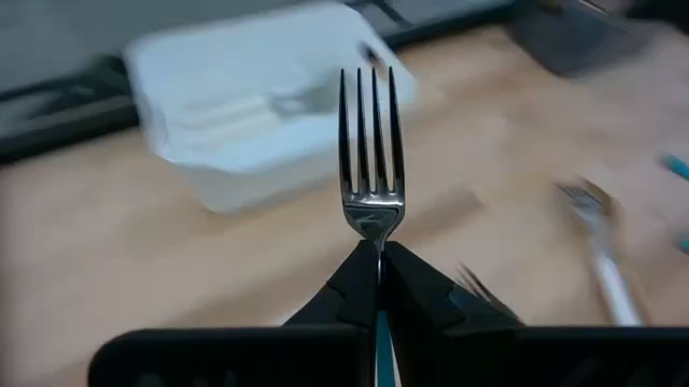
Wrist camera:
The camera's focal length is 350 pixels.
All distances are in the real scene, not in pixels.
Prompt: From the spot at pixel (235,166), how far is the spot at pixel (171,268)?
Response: Approximately 3.8 inches.

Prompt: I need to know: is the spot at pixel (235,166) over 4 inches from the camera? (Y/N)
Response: Y

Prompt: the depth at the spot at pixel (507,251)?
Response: Looks like 11.7 inches.

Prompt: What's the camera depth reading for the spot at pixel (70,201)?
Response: Roughly 11.3 inches from the viewpoint.

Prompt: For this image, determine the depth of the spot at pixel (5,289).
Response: It's 9.8 inches away.

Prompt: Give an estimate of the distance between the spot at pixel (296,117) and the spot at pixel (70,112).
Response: Approximately 8.4 inches.

